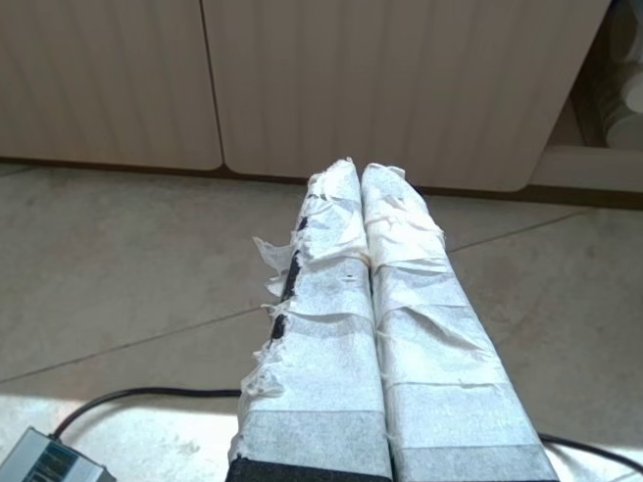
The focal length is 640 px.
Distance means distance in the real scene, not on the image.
The spot at (178,149) and the spot at (546,340) sit about 21.5 inches from each other.
In terms of distance to the camera, between the spot at (614,351) and the spot at (268,28) the larger belongs to the spot at (614,351).
The direct distance between the spot at (354,108) and the spot at (268,28) works out to 6.0 inches.
The z-distance from the camera to the spot at (234,274) is 34.2 inches.
The camera's distance to the spot at (354,108) comes out to 31.1 inches.
